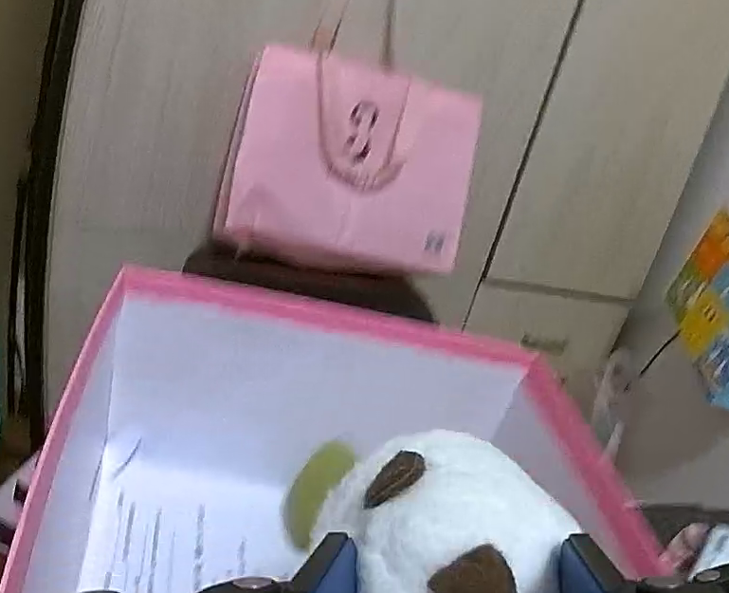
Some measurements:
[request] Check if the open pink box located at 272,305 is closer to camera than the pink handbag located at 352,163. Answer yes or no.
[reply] yes
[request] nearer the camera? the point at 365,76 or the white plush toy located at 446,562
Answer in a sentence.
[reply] Pretty sure it's the white plush toy located at 446,562.
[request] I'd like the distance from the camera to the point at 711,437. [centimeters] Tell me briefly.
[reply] Estimated at 106 cm.
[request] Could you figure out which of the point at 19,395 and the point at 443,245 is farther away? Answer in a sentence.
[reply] The point at 19,395 lies farther out.
